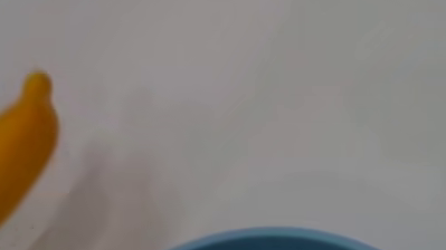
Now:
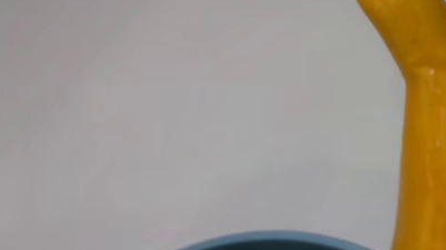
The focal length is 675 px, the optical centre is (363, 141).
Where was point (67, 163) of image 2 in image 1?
out of view
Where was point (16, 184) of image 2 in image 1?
out of view
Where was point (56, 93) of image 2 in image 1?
out of view
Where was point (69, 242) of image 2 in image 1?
out of view
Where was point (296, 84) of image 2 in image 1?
out of view
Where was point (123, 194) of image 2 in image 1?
[0, 85]
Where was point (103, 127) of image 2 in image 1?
out of view
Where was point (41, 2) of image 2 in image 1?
out of view
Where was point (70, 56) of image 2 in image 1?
out of view
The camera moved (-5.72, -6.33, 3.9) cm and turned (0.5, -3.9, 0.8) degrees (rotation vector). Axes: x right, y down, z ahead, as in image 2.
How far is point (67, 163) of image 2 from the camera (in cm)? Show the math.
Match in image 1: out of view, so can't triangulate
Depth by eye: about 45.9 cm
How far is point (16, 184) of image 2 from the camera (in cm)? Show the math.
Match in image 1: out of view, so can't triangulate
Depth by eye: about 46.1 cm
